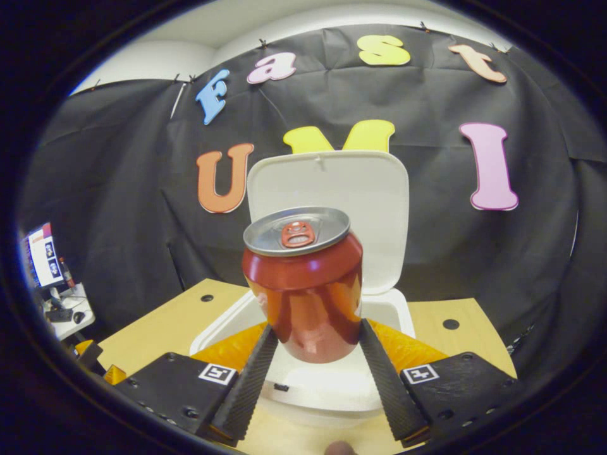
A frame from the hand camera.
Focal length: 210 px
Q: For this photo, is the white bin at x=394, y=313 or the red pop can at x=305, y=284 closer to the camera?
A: the red pop can
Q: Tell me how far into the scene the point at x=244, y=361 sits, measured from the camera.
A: 7.7 centimeters
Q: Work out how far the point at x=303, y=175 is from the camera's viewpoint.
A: 22.2 centimeters
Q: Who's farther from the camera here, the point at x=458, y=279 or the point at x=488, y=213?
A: the point at x=458, y=279
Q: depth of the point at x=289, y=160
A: 21.9 centimeters
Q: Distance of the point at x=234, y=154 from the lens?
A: 71.5 centimeters
